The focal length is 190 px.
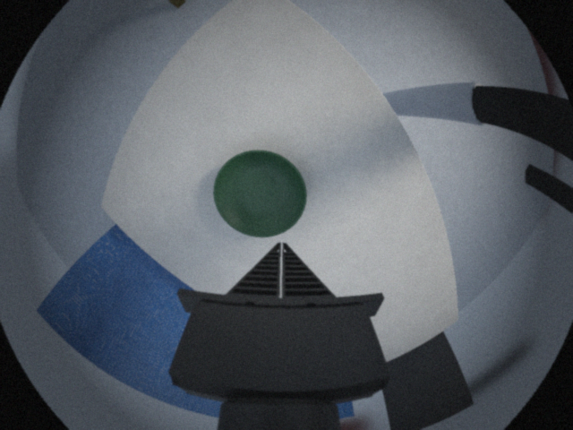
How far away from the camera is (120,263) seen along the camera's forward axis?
1.385 ft

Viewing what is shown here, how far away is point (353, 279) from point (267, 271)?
1.059ft

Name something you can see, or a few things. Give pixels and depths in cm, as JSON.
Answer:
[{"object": "bowl", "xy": [260, 193], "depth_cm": 28.9}]

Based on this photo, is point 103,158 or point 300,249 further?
point 103,158

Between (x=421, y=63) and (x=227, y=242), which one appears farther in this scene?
(x=421, y=63)

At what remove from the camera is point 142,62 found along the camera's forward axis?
2.470 feet

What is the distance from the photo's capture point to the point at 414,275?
0.394 m

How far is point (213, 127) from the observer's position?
0.799 ft

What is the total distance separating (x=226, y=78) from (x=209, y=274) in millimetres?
375

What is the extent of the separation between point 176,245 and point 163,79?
315 millimetres

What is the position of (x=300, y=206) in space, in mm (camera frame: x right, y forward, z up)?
(21, 280, 13)

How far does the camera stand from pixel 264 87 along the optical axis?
21.9 cm

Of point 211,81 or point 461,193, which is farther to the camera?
point 461,193

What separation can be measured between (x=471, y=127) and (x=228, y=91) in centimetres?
189.6

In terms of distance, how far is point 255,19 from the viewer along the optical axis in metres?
0.164

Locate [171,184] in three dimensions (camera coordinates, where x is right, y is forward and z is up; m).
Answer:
(-0.198, 0.283, 0.053)

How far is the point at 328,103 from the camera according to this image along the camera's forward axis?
0.229 meters

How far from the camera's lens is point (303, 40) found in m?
0.184
